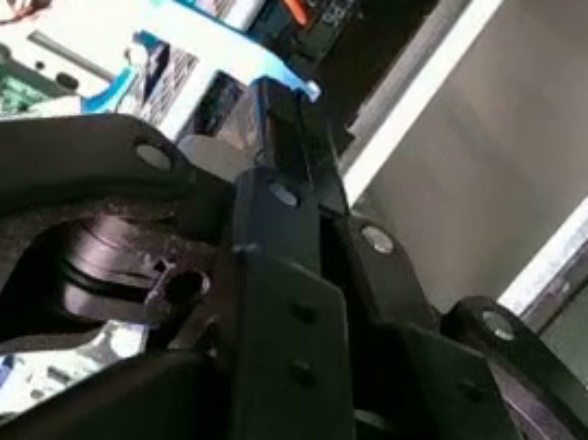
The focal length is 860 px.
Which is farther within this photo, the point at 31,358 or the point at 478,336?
the point at 31,358

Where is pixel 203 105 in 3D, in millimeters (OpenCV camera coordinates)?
(-19, -24, 181)

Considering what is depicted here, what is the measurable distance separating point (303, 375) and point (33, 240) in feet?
0.132

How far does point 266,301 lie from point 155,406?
0.057ft

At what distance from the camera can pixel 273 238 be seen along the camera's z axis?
4.29 inches

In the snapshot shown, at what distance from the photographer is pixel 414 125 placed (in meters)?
0.324

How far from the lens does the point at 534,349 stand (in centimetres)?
12.3

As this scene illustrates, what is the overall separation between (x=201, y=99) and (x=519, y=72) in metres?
0.128

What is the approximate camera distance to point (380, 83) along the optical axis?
0.573 ft

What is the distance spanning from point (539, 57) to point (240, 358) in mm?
204

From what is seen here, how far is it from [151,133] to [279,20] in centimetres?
6.2

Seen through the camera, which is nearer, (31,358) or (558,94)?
(558,94)

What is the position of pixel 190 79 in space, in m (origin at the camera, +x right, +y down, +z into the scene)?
(-0.021, -0.029, 0.177)

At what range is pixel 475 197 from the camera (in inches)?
10.26

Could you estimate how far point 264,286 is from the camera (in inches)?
3.75

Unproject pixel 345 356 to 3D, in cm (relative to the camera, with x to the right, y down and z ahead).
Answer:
(0.5, 1.4, 9.1)

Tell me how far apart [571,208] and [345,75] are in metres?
0.053

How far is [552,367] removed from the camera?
12.1cm

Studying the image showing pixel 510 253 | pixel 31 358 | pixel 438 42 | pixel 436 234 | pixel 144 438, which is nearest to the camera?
pixel 144 438

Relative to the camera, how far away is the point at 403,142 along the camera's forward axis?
327 millimetres

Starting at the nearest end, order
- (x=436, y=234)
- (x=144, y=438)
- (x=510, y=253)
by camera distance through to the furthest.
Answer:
(x=144, y=438) < (x=510, y=253) < (x=436, y=234)

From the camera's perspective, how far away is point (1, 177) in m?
0.091

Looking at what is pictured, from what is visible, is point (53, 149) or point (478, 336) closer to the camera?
point (53, 149)
